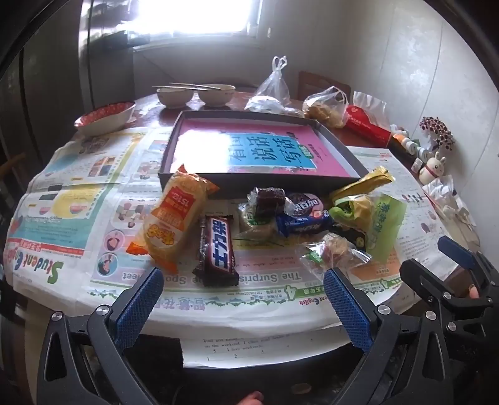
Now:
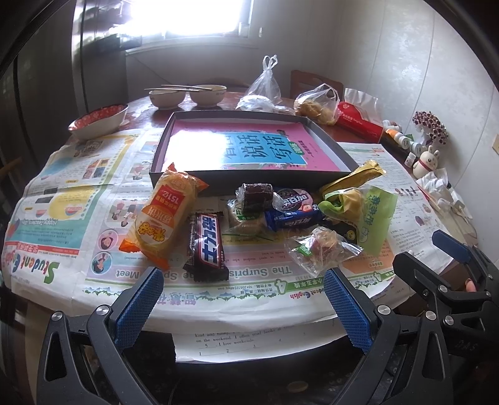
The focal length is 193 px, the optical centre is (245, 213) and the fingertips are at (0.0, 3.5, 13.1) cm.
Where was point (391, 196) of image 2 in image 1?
[400, 203]
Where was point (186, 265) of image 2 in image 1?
[196, 269]
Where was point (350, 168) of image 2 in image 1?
[359, 173]
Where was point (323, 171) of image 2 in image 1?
[333, 177]
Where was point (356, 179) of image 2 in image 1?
[366, 185]
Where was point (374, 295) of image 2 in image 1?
[380, 302]
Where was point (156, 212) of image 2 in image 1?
[165, 215]
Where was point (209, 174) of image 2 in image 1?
[220, 177]
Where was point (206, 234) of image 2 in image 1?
[217, 238]
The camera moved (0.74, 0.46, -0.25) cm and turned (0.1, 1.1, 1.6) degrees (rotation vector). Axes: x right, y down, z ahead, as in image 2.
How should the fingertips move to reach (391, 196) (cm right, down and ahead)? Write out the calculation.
Same point in image 1: (400, 203)
Lens distortion: too large to triangulate
Depth by eye ≈ 18.2 cm
Right of the camera ≈ 17.4 cm
Down from the camera ≈ -2.1 cm
From the fingertips = (right, down, depth) - fingertips = (17.4, -2.1, 18.2) - (0.0, 3.5, 13.1) = (17.4, -5.6, 5.1) cm
Between the fingers? no
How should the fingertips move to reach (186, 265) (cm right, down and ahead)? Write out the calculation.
Same point in image 1: (196, 269)
Lens distortion: small
Corrected for the turn = (196, 269) rotated by (-0.1, -1.1, -1.6) degrees = (194, 271)
Shift in x = 194 - 186 = 8 px, too small to triangulate
Depth by eye ≈ 15.7 cm
Right of the camera ≈ -5.1 cm
Down from the camera ≈ 4.5 cm
From the fingertips = (right, down, depth) - fingertips = (-5.1, 4.5, 15.7) - (0.0, 3.5, 13.1) = (-5.1, 1.0, 2.6) cm
Between the fingers? no
